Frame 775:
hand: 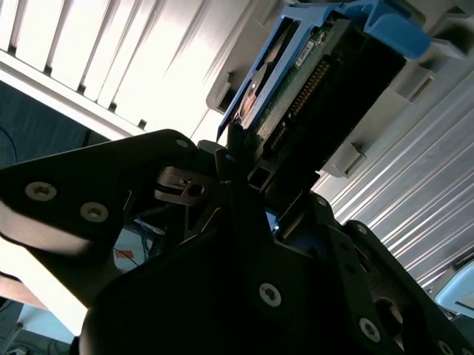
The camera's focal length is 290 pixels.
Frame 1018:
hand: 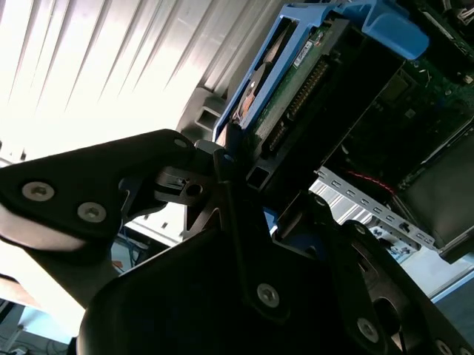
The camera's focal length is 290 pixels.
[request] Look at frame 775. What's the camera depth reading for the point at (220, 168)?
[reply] 4.3 inches from the camera.
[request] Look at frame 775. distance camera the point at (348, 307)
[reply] 2.8 inches or so.
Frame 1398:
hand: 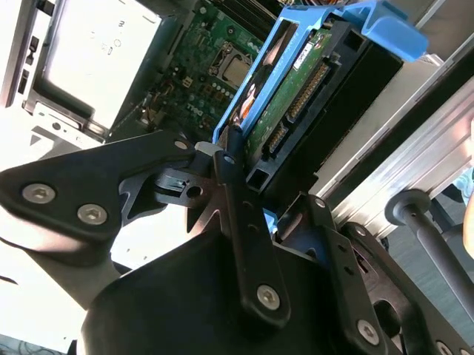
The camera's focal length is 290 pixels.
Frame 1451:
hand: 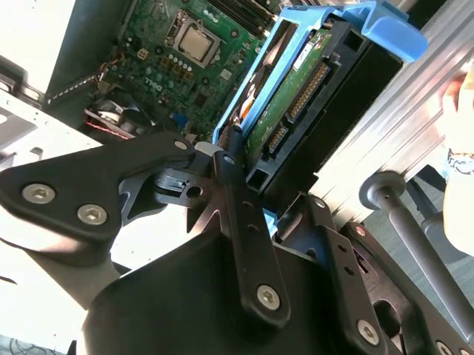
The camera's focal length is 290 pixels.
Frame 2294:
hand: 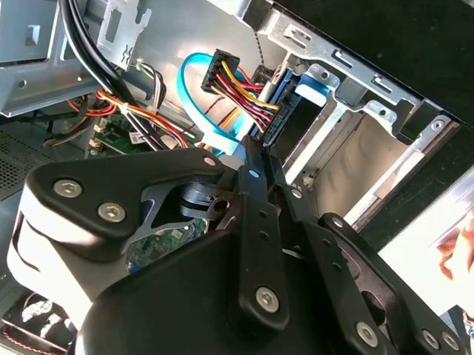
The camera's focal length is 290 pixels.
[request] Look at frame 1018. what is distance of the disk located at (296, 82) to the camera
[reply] Depth: 4.9 inches.
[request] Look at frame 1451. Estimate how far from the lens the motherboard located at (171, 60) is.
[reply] It's 15.9 inches away.
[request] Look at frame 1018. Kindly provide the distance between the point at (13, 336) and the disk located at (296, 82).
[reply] About 105.5 inches apart.
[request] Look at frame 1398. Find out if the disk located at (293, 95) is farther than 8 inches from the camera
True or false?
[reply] False
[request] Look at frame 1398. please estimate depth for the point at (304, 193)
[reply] It's 5.1 inches away.
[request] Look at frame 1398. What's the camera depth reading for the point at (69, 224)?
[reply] Somewhere near 2.5 inches.
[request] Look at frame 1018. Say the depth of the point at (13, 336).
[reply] Approximately 78.3 inches.
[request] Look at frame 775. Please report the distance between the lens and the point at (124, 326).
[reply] Roughly 2.1 inches from the viewpoint.
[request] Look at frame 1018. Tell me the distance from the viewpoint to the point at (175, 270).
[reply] 2.7 inches or so.
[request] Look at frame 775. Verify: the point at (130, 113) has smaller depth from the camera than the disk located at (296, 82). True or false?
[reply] False
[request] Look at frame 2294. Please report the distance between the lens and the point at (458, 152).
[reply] Close to 5.4 inches.
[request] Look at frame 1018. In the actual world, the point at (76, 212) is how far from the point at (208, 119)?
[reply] Best guess: 14.7 inches.
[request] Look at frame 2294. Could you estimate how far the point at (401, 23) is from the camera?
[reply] Its depth is about 4.7 inches.
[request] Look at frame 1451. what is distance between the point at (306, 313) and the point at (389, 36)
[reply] 3.5 inches
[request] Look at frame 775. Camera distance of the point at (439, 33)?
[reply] About 11.4 inches from the camera.
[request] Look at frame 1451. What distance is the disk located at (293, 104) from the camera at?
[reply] I'd say 4.7 inches.
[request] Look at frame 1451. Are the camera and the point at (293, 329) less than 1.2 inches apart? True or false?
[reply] False
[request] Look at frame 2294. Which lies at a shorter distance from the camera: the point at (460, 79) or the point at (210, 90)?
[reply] The point at (460, 79) sits closer.
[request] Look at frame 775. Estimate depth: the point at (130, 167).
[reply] About 3.6 inches from the camera.
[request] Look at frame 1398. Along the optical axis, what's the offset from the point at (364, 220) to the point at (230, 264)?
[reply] Depth difference is -19.4 inches.
